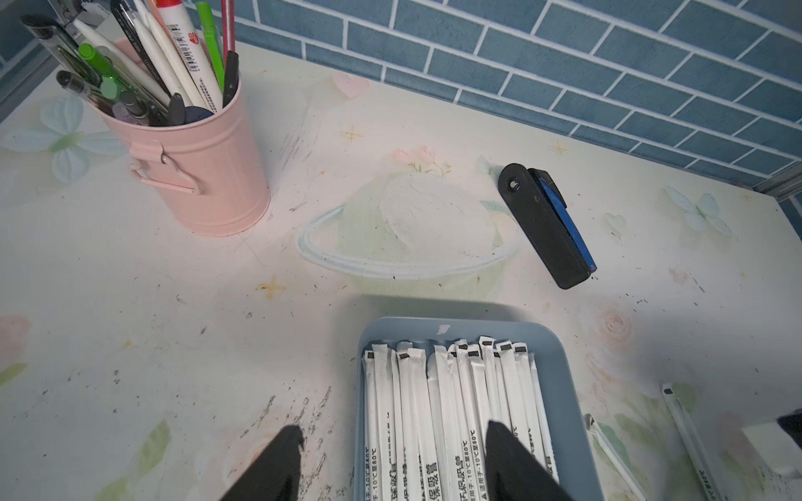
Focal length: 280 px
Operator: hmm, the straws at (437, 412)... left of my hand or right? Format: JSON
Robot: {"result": "right"}
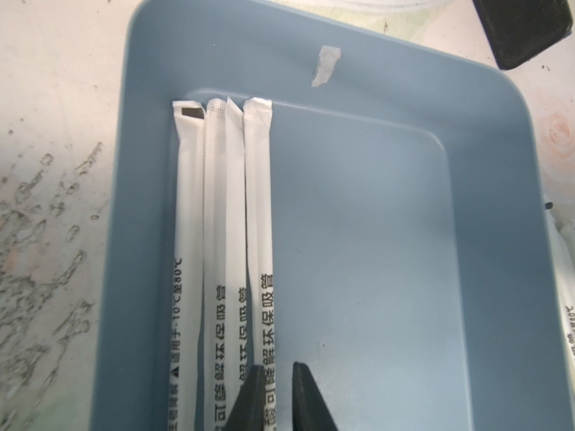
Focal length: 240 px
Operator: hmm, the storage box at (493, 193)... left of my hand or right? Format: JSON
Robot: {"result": "right"}
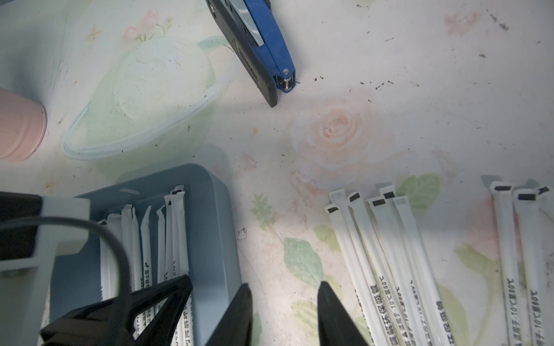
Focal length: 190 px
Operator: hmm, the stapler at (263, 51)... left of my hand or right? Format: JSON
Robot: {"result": "left"}
